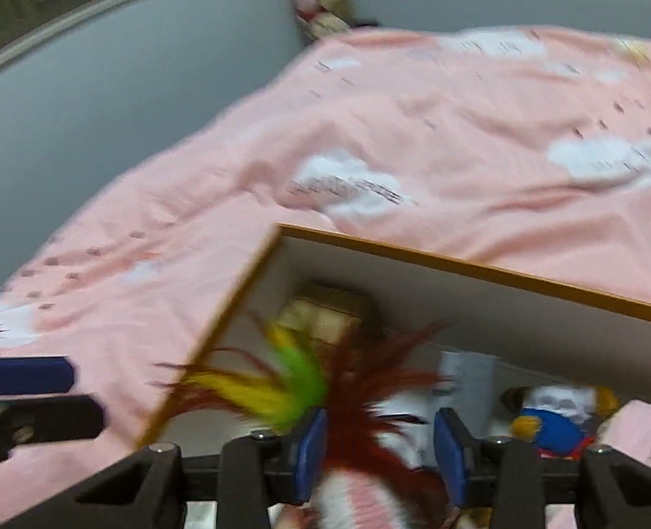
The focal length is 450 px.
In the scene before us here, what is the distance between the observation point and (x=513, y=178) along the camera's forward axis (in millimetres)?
482

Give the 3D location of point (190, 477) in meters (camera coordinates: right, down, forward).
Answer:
(-0.029, 0.042, 0.085)

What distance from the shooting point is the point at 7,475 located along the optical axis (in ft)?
0.848

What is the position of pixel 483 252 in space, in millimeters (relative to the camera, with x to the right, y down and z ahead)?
(147, -13, 416)

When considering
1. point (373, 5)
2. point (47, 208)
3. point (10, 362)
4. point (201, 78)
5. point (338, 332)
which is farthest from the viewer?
point (373, 5)

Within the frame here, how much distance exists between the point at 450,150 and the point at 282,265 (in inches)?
11.65

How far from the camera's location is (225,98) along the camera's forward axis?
6.055 ft

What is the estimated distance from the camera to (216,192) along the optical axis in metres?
0.627

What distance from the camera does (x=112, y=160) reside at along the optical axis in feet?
4.826

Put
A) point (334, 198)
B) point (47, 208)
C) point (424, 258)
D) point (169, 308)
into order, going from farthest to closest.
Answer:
point (47, 208) > point (334, 198) > point (169, 308) > point (424, 258)

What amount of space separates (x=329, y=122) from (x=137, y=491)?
56.3 centimetres

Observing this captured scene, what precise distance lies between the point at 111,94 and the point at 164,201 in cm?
105.1

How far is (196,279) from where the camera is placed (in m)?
0.453

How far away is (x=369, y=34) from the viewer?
3.606ft

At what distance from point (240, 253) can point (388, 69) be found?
23.65 inches

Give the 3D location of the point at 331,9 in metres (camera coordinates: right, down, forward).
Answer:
(-0.003, -1.209, 1.955)

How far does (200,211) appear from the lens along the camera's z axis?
621 millimetres

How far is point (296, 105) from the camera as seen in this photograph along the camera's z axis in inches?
34.04

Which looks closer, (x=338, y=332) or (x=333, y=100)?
(x=338, y=332)

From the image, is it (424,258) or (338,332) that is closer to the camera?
(424,258)

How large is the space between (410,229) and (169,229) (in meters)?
0.333

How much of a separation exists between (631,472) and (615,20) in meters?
2.021

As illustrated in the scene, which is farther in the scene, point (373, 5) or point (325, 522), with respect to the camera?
point (373, 5)
